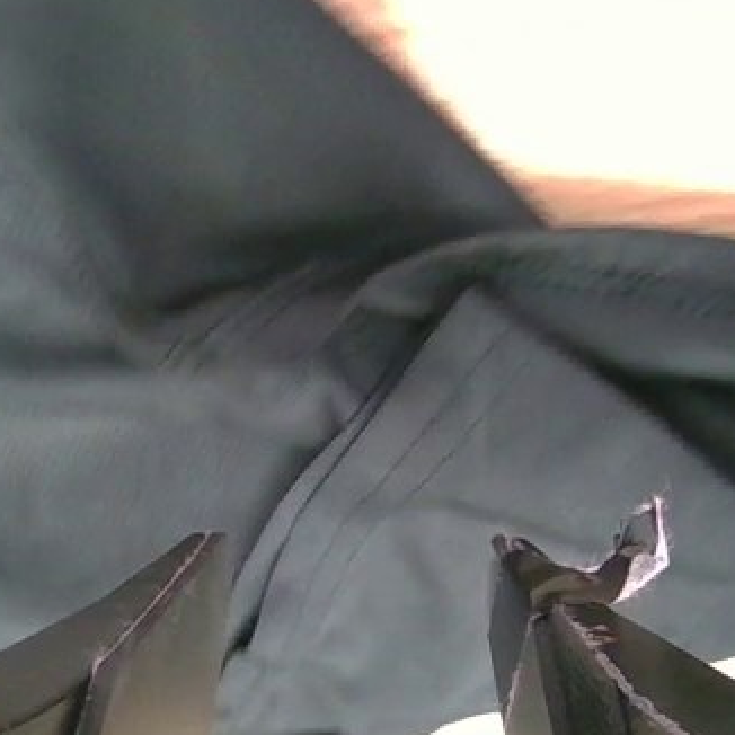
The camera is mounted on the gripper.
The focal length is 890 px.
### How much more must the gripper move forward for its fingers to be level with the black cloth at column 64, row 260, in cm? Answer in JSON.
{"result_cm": 4.2}

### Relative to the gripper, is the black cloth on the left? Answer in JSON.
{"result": true}

